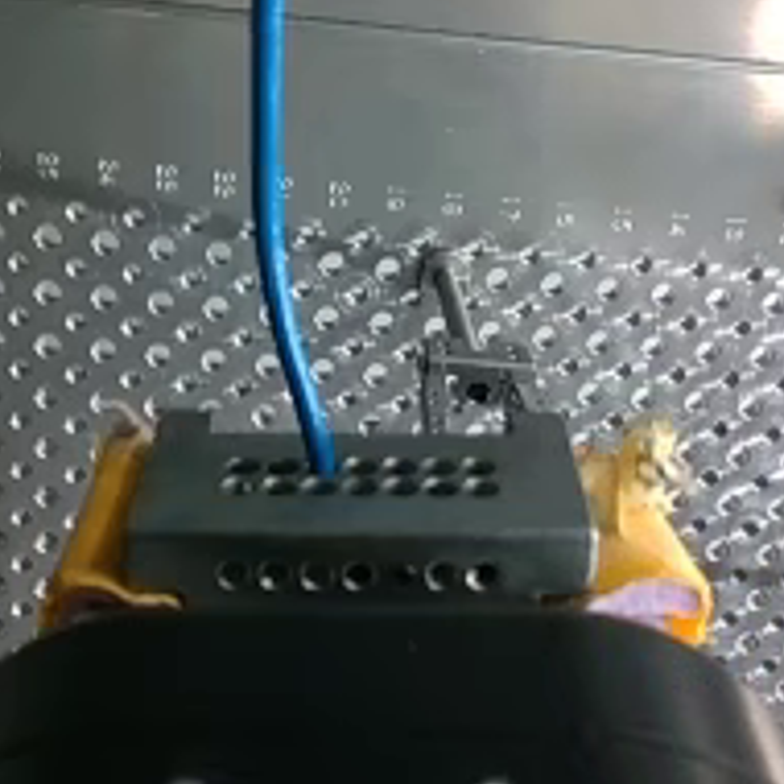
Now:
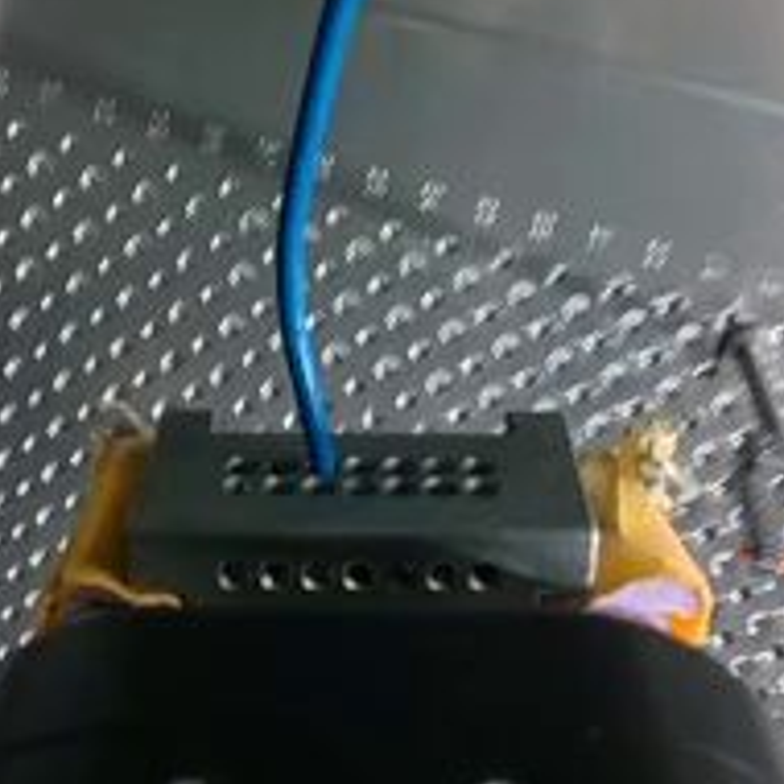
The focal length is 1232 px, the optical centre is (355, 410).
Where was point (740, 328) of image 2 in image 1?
[434, 252]
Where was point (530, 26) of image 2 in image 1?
out of view
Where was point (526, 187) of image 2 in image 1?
[199, 149]
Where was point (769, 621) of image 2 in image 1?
hidden
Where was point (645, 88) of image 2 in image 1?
[291, 32]
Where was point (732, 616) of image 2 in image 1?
hidden
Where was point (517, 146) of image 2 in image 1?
[181, 109]
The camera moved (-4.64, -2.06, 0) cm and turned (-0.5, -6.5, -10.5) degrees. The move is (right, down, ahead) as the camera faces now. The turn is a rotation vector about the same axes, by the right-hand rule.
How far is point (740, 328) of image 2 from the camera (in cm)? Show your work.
Same point in image 1: (434, 252)
Lens distortion: small
With the camera's turn undone = (434, 252) rotated by (0.5, 6.5, 10.5) degrees = (604, 269)
Parallax in x = 604 - 740 = -136 px
Pixels from centre = 604 - 355 = 249 px
Depth = (focal length · move right - pixels from centre · move ahead) / parallax = (1232 · (-4.64) - 249 · 0) / (-136) = (-5716.48 - 0) / (-136) = -5716.48 / (-136) = 42.0 cm
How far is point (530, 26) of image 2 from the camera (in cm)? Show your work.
Same point in image 1: out of view, so can't triangulate
Estimated depth ≈ 40.4 cm
